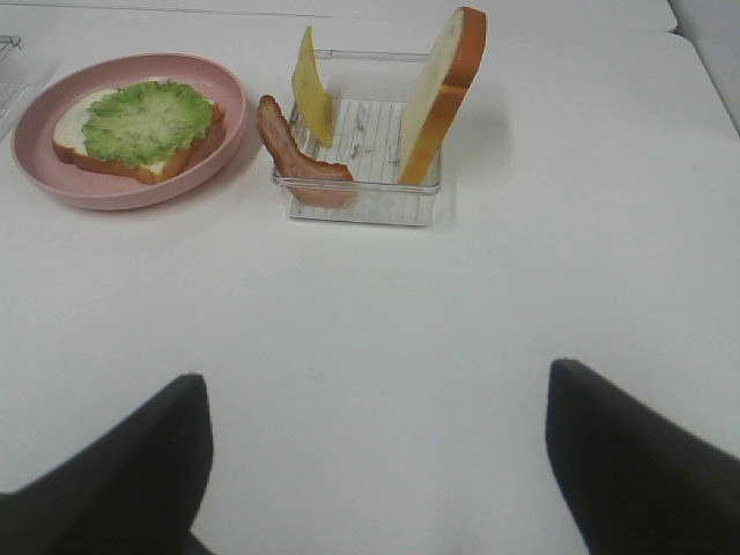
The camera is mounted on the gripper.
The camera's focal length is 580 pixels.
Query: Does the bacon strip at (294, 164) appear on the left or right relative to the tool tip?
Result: left
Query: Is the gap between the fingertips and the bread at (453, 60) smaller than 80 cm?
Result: yep
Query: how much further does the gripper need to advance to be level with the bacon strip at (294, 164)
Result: ~0.353 m
